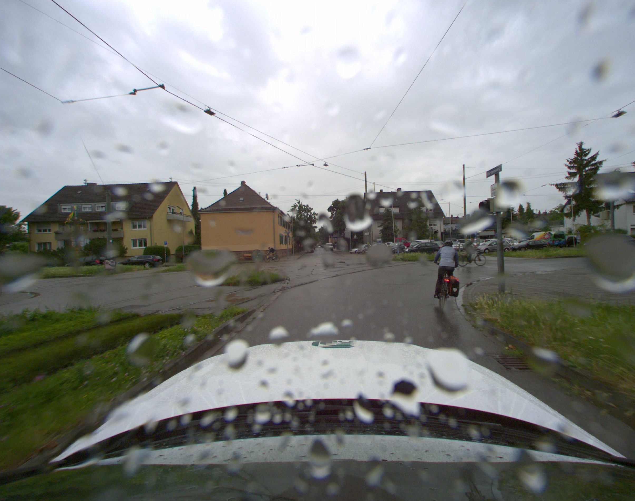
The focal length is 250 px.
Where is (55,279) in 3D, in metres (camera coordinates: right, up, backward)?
(-19.48, -2.09, -20.07)

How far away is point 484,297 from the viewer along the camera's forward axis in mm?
5899

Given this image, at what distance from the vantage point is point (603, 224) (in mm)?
33434

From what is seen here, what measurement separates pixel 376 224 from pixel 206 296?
49.3 meters

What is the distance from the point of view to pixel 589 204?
34001 millimetres

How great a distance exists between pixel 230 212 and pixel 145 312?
30083 millimetres

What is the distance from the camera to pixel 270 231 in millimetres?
34905

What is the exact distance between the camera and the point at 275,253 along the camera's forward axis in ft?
96.2

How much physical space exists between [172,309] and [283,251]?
3434cm

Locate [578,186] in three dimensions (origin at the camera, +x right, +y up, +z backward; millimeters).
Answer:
(38033, 9170, -34966)

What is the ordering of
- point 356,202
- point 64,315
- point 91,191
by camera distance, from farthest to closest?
point 356,202, point 91,191, point 64,315

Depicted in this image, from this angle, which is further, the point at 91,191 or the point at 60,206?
the point at 91,191

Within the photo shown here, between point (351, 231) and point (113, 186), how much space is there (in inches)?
1652

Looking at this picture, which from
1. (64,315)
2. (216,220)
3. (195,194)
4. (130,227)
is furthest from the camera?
(195,194)

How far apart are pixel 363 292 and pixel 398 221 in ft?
162

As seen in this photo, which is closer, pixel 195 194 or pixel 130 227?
pixel 130 227

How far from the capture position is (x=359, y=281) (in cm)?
1046

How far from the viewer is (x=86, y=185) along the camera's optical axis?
45.6m

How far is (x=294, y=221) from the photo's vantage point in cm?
5837

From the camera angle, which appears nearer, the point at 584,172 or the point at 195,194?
the point at 584,172

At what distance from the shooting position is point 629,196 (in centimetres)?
3589

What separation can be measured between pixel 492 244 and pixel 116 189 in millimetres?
57152

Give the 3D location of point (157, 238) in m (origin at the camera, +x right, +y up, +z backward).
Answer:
(-24.23, 1.87, -40.03)
